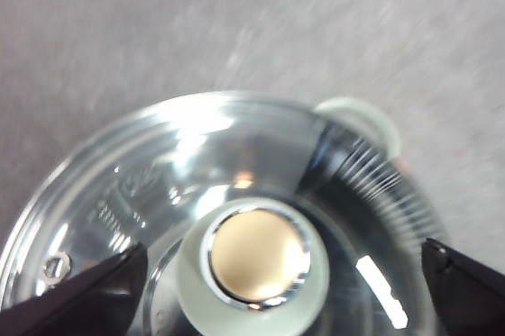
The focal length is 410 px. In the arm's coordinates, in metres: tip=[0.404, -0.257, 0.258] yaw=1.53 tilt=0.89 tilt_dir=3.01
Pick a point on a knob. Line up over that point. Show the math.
Knob: pixel (258, 270)
Spot straight below the gripper: (275, 286)
Offset right in the picture ≈ -0.007 m
Offset up in the picture ≈ 0.006 m
Picture right, in the arm's axes = (cos(yaw), sin(yaw)) = (cos(1.53), sin(1.53)) = (0.041, 0.999)
Picture up, in the arm's axes = (-sin(yaw), cos(yaw)) = (-0.999, 0.041)
Move = offset right * picture right + offset up * picture up = -0.007 * (0.041, 0.999) + 0.006 * (-0.999, 0.041) = (-0.006, -0.007) m
New position = tip + move = (0.404, -0.257) + (-0.006, -0.007) = (0.398, -0.264) m
Distance to move = sqrt((-0.006)^2 + (-0.007)^2) = 0.009 m
Lined up already (within 0.02 m)? 0.009 < 0.02, so yes
